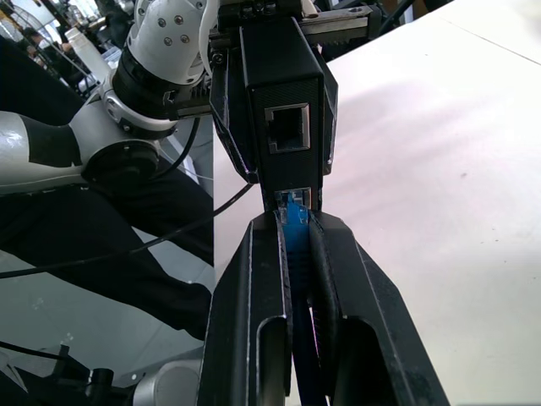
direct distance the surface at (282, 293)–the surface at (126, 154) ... 225 mm
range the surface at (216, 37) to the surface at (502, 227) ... 236 mm
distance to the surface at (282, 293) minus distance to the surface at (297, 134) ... -32 mm
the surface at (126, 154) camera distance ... 250 mm
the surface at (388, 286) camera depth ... 66 mm
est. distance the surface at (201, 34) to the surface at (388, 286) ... 120 mm
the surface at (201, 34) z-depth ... 134 mm
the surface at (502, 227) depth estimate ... 239 mm
